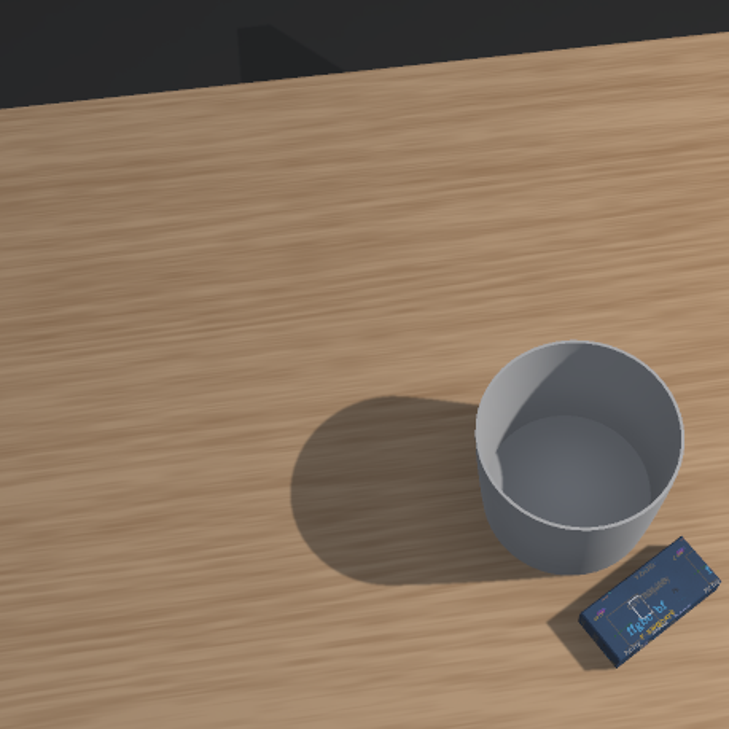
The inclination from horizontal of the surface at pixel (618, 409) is 86°.
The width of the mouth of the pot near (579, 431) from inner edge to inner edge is 3.9in.
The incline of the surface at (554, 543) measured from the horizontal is 87°.
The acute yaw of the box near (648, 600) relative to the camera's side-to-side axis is 35°.
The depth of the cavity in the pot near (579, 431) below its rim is 3.0in.
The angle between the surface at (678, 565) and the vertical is 90°.
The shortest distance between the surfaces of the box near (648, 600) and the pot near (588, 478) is 0.4in.
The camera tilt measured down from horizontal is 62°.
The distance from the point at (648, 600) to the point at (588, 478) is 3.0in.
